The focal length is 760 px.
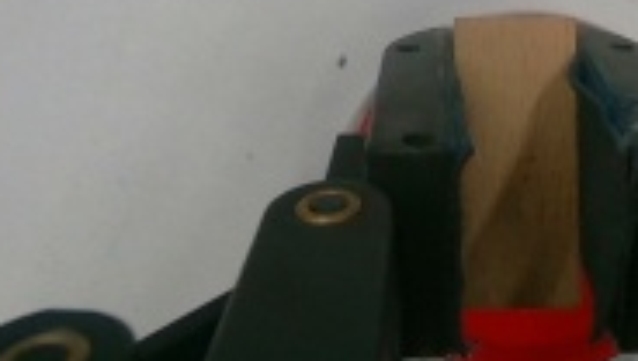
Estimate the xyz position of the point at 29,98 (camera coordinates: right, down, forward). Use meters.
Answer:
(-0.069, -0.020, 0.201)

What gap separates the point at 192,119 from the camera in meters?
0.189

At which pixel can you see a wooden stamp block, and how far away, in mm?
(518, 157), 99 mm

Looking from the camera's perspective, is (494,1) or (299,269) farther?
(494,1)

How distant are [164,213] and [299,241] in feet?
0.386

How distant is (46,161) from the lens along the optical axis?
19.7 centimetres

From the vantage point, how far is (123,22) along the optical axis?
7.78 inches

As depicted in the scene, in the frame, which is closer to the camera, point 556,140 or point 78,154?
point 556,140

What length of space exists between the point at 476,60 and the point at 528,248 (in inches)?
1.04

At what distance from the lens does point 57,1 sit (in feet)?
0.666

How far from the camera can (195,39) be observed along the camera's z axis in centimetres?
19.2

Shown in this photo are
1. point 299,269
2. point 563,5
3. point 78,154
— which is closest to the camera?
point 299,269

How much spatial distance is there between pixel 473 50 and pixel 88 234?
0.400ft

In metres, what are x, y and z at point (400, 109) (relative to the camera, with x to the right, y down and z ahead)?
(0.010, -0.009, 0.090)

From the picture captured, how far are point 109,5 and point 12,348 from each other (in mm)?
145

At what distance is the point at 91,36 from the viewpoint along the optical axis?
199 millimetres

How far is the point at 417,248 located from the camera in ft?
0.277

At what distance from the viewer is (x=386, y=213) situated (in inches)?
3.06
